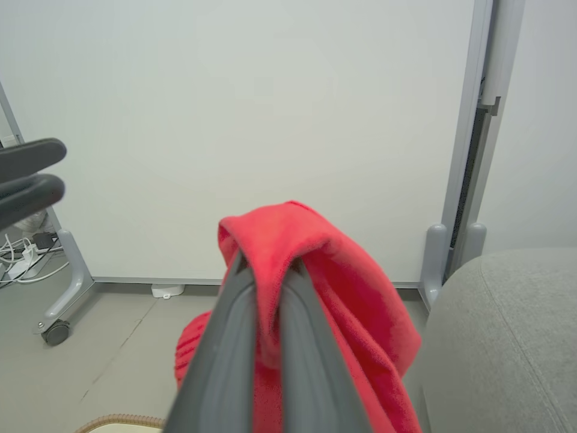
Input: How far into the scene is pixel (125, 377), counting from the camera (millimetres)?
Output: 639 mm
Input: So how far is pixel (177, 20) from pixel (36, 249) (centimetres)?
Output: 108.8 cm
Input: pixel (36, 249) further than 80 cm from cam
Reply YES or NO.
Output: YES
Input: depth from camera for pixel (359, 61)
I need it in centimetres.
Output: 53.0 cm
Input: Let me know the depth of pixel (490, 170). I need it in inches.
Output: 23.7 in
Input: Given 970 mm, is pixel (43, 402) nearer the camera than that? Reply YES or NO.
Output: YES
